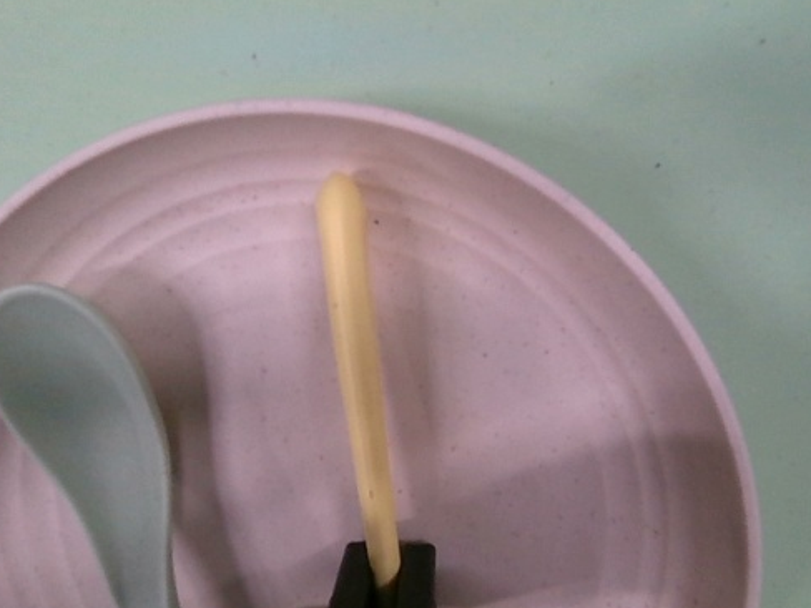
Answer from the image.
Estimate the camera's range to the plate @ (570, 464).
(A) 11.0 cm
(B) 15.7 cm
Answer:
(B)
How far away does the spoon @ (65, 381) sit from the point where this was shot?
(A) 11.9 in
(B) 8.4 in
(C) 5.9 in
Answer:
(C)
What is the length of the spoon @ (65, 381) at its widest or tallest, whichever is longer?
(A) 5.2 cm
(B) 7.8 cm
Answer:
(B)
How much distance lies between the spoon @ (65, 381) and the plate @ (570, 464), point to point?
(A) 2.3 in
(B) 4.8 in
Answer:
(B)
